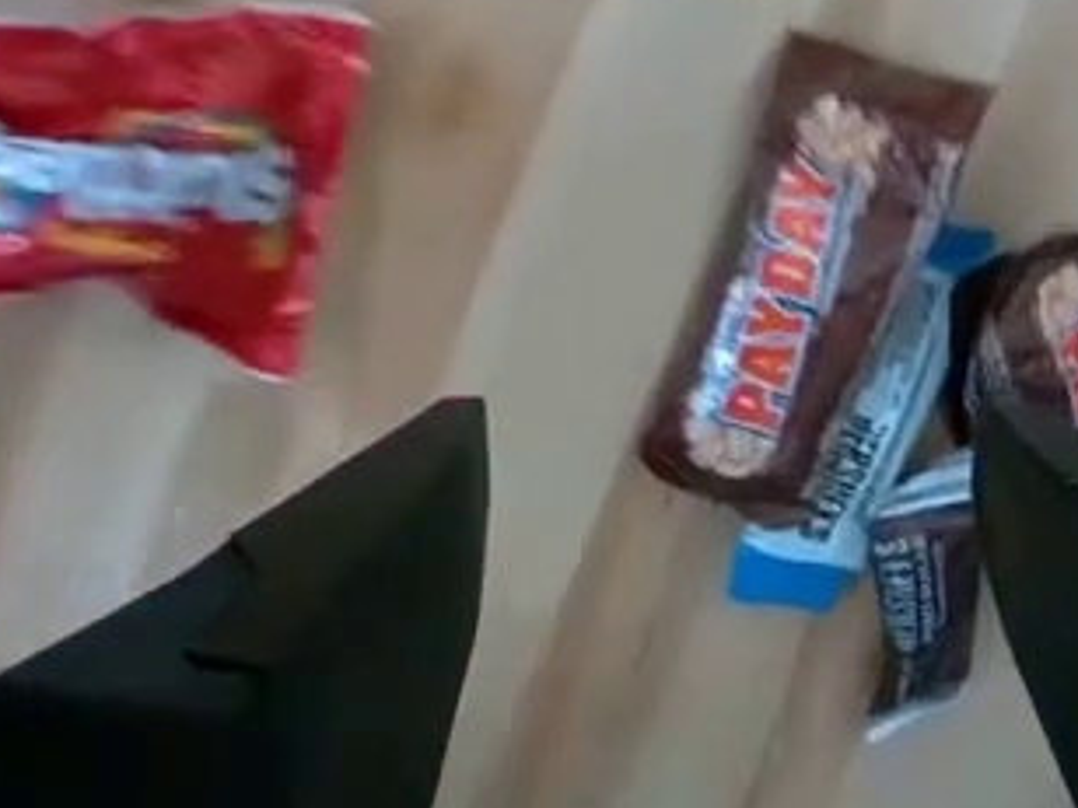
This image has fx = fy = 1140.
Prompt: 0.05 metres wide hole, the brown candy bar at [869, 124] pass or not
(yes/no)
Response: yes

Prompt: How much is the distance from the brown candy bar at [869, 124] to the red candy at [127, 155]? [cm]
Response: A string stretched from the brown candy bar at [869, 124] to the red candy at [127, 155] would measure 14.0 centimetres.

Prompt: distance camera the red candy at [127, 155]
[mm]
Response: From the lens, the red candy at [127, 155] is about 189 millimetres away.

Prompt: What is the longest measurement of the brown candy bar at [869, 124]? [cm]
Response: A ruler laid along the brown candy bar at [869, 124] would read about 9.8 centimetres.

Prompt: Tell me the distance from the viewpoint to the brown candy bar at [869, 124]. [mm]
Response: From where the picture was taken, the brown candy bar at [869, 124] is about 232 millimetres away.

